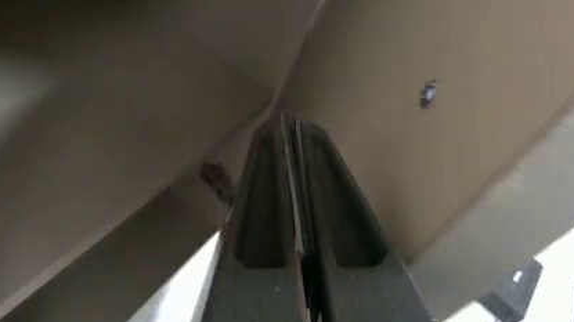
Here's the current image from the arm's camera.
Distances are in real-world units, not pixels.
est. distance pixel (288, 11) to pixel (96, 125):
23.3 cm.
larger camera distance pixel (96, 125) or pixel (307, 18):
Pixel (307, 18).
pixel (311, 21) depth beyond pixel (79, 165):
10.3 cm.
